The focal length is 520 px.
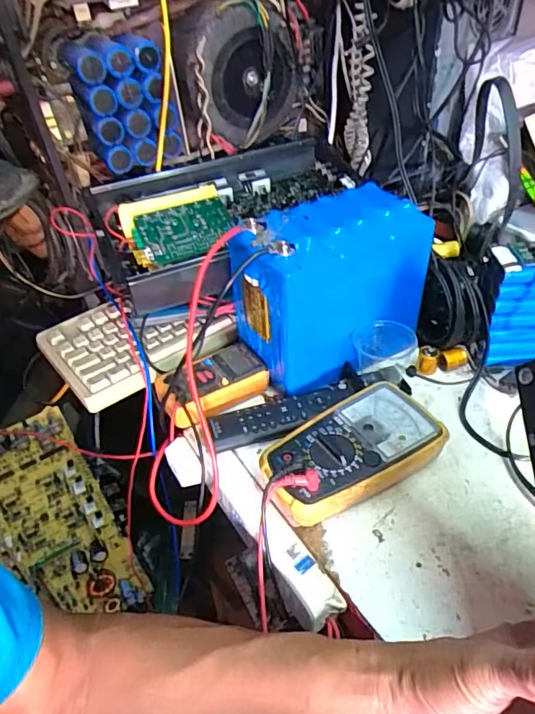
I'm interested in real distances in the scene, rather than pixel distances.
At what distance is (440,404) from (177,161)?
49.7 cm

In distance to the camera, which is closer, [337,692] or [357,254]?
[337,692]

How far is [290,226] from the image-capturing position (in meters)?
0.51

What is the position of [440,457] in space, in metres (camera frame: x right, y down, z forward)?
(0.165, 0.096, 0.495)

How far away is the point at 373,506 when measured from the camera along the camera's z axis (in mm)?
459

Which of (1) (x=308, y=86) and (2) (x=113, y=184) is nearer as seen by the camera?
(2) (x=113, y=184)

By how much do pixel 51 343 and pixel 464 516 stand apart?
48.3 cm

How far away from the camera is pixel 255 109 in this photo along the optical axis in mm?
754

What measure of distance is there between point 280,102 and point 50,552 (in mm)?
714

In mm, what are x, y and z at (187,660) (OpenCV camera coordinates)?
(-58, 218, 373)

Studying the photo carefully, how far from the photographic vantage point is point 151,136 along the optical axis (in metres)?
0.70

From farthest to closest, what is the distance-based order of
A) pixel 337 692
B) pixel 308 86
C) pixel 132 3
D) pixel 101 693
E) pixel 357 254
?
1. pixel 308 86
2. pixel 132 3
3. pixel 357 254
4. pixel 101 693
5. pixel 337 692

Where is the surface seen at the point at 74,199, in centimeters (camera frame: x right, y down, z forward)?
(-25.9, -21.2, 69.8)

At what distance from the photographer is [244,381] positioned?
55.3 centimetres

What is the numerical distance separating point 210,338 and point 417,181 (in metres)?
0.39

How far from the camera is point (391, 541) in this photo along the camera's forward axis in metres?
0.43

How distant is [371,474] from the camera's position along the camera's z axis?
44.0cm

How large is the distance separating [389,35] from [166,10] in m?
0.28

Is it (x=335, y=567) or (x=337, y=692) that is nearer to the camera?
(x=337, y=692)

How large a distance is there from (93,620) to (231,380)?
0.831 ft

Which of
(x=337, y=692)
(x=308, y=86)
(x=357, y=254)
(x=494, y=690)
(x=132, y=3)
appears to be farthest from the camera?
(x=308, y=86)

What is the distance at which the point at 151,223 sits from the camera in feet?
2.04

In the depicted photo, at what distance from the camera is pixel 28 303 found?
2.448 feet
